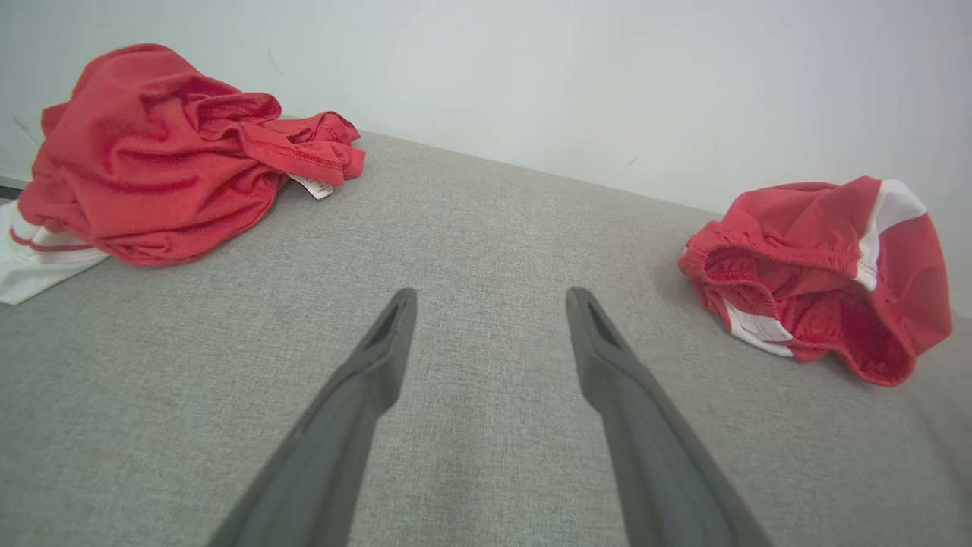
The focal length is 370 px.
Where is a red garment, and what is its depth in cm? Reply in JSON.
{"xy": [805, 227], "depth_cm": 26.0}
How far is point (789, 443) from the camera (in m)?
0.221
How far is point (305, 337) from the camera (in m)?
0.202
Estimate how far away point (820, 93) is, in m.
0.557
